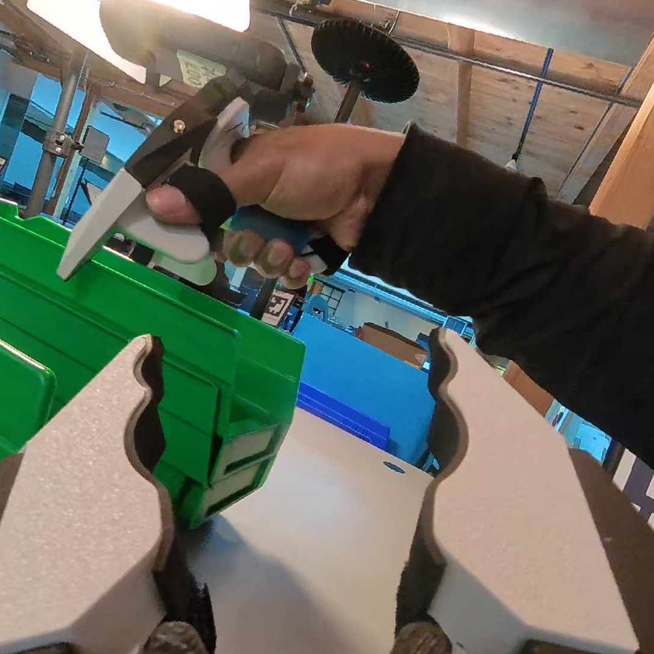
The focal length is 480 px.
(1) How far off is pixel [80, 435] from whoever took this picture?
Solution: 3.5 in.
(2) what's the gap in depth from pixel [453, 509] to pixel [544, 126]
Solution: 185.8 in.
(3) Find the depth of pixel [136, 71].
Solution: 31.5 in.
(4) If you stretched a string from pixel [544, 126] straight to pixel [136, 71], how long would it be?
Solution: 188.4 in.
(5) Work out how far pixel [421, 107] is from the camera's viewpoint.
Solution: 210.3 in.
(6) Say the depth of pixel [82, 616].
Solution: 2.2 in.
